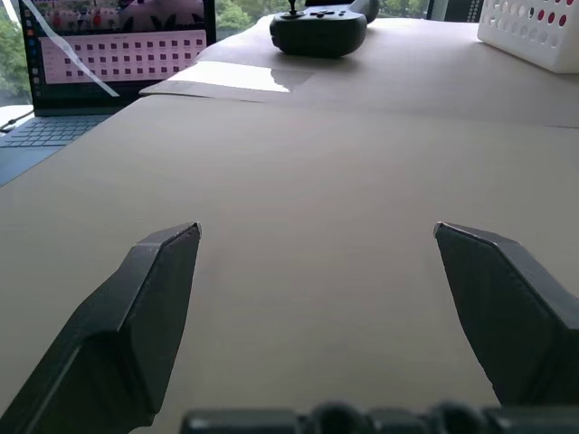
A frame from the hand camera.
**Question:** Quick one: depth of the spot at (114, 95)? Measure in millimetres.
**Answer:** Approx. 586mm

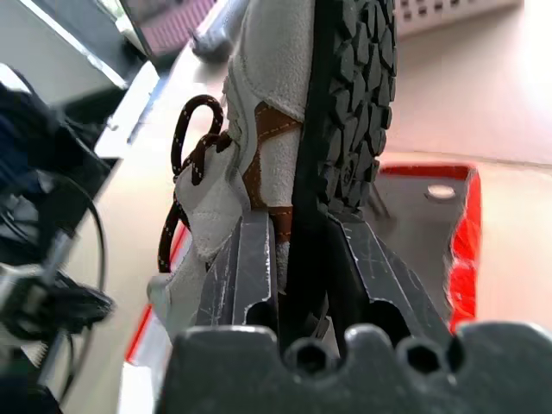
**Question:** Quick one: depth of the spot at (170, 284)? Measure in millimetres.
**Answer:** Approx. 151mm

